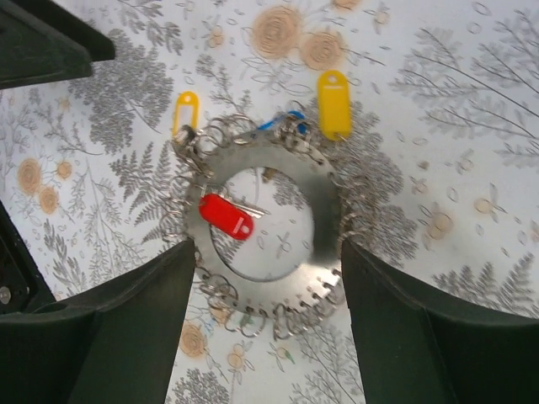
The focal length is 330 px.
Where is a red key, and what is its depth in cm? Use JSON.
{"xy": [226, 216], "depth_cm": 25.6}
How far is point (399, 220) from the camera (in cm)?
21.5
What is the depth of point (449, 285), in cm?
20.4
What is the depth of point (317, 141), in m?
0.23
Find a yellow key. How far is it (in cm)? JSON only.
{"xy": [334, 103], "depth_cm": 22.1}
